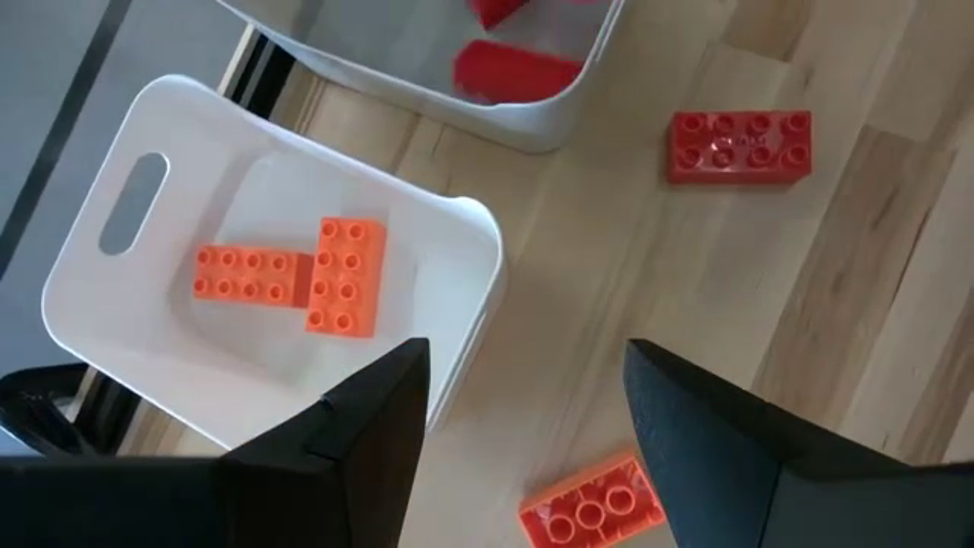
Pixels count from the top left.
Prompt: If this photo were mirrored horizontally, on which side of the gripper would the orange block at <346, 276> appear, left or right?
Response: Right.

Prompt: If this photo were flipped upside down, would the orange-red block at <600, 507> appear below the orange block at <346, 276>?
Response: No.

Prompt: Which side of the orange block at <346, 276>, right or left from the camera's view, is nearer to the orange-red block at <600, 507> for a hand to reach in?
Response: Right.

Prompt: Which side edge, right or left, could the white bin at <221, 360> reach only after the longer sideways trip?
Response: Right.

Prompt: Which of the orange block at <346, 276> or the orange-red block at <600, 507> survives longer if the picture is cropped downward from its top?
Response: The orange-red block.

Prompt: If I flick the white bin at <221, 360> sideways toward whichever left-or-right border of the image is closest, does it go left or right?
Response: Left.

